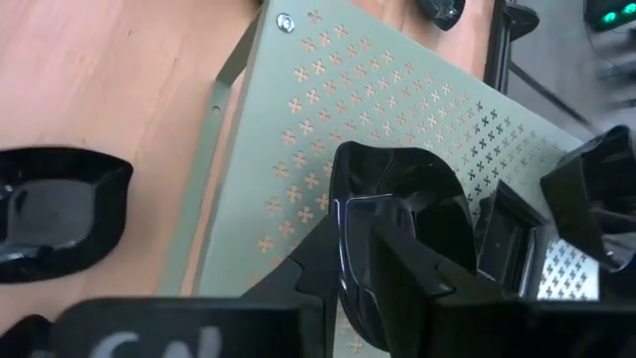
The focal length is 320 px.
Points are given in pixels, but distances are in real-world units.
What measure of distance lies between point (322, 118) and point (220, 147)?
15.3 centimetres

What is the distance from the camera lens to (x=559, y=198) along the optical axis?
0.754ft

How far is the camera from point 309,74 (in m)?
0.156

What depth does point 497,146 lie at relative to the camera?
22.2cm

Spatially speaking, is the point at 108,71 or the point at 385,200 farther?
the point at 108,71

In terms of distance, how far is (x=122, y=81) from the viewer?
0.824 feet

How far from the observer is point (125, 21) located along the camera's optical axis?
0.838 ft

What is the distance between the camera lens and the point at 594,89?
246.6 cm

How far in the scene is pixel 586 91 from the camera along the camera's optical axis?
2.406 m

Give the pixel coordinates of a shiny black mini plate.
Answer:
(396,171)

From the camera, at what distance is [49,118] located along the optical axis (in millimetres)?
227

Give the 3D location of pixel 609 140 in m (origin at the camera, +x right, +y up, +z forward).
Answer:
(0.221, 0.029, 0.243)

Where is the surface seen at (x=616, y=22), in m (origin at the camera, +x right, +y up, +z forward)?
(2.259, 1.186, 2.430)

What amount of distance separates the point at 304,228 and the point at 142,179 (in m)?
0.169

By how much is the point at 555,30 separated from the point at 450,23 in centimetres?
253.6

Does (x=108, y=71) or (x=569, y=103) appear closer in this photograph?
(x=108, y=71)

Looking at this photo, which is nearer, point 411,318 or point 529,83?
point 411,318

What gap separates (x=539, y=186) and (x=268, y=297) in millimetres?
256
